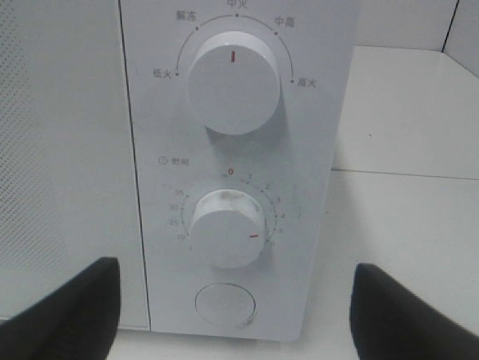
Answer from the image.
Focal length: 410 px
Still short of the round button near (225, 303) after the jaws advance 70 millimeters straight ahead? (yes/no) yes
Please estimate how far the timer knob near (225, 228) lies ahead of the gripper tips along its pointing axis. 2.8 inches
